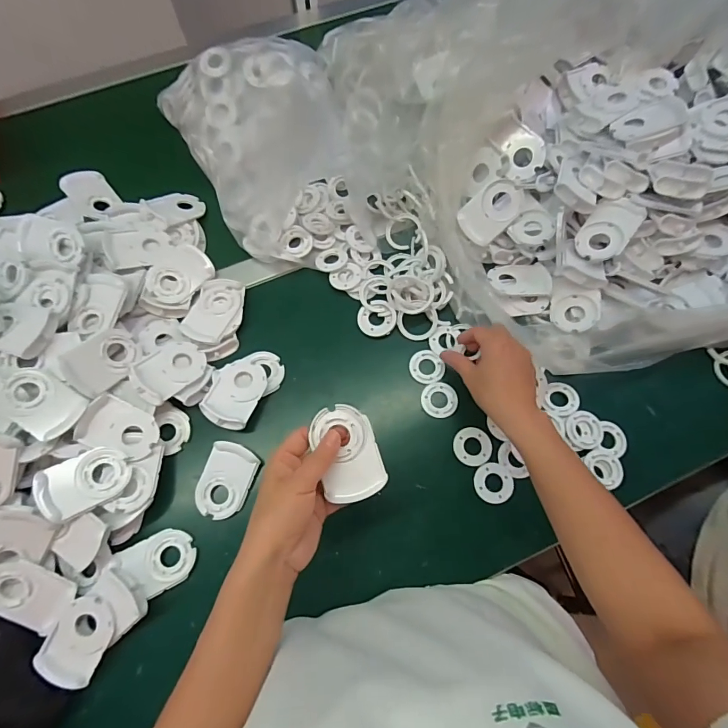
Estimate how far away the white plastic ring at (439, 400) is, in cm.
51.7
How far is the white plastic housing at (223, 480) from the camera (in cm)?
48.3
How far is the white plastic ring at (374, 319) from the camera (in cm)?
54.8
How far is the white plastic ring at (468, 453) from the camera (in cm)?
49.7
